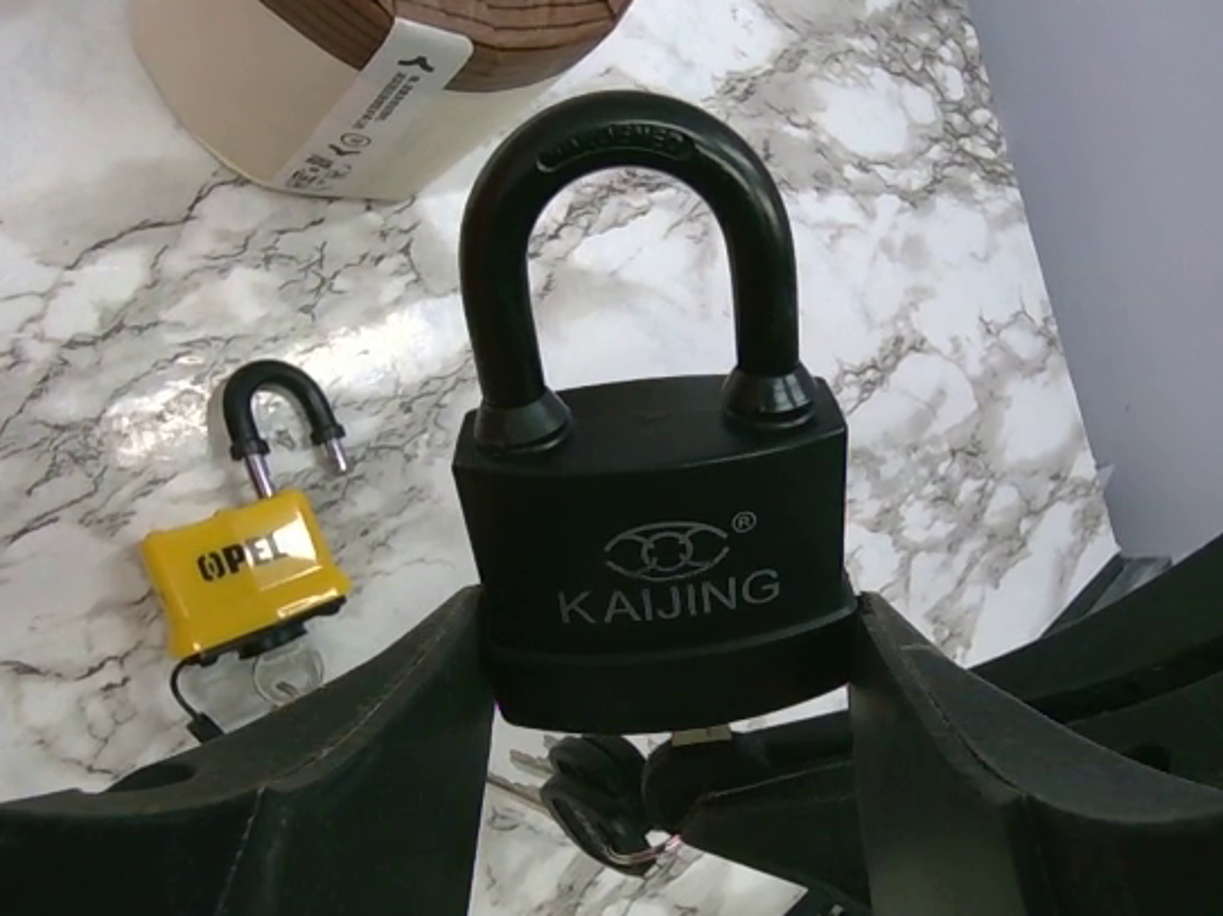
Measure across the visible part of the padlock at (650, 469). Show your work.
Actual size ≈ 8.7 cm
Opposite edges: (631, 94), (664, 729)
Size in pixels = sqrt((664 - 631)^2 + (729 - 94)^2) = 636 px
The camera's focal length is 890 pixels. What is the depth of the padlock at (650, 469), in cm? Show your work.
Depth = focal length * actual size / size in pixels = 890 * 8.7 / 636 = 12.2 cm
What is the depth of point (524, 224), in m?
0.109
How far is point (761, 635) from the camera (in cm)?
12.9
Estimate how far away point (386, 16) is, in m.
0.195
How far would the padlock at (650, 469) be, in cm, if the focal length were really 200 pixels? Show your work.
Depth = focal length * actual size / size in pixels = 200 * 8.7 / 636 = 2.7 cm
